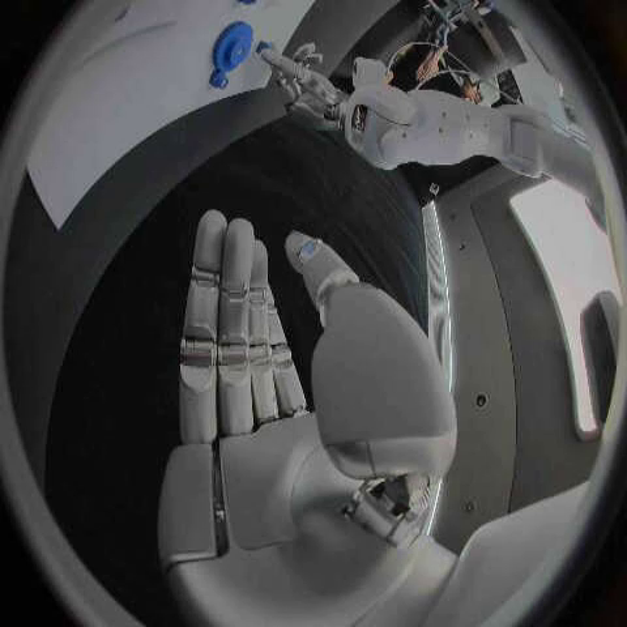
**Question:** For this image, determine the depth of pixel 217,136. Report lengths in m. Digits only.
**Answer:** 0.258

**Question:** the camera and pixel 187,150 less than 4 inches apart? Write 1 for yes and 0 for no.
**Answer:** 0

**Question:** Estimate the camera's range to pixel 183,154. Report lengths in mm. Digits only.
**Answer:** 208

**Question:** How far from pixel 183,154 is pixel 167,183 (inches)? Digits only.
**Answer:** 1.9

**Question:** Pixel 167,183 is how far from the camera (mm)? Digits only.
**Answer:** 219

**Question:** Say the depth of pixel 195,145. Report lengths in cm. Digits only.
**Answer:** 22.0

